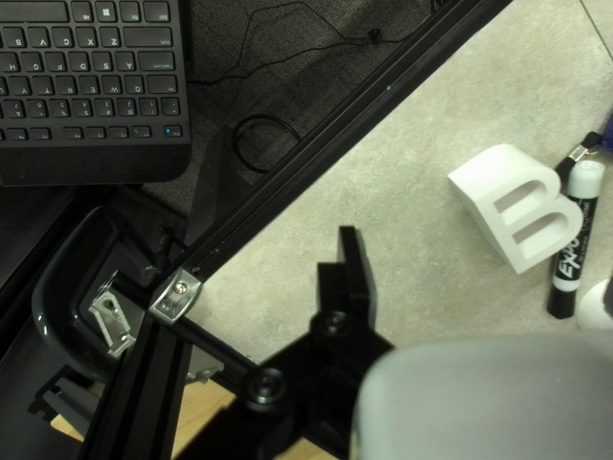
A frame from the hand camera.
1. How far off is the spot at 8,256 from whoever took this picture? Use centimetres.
60.7 cm
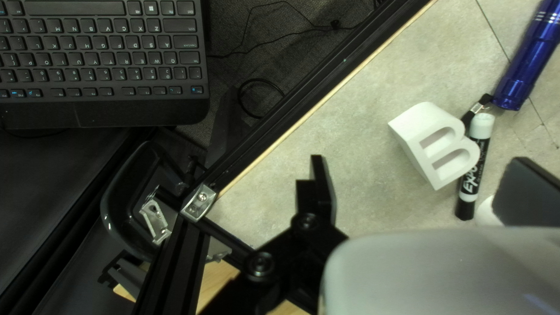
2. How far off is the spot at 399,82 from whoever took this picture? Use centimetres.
27.0 cm
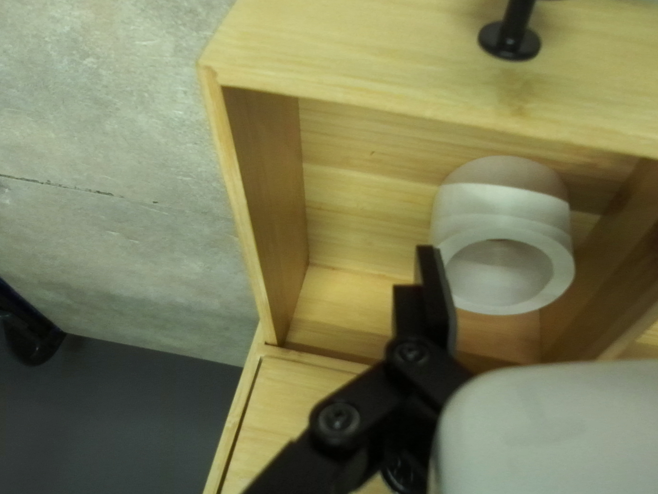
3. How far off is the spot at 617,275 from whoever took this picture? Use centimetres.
19.0 cm
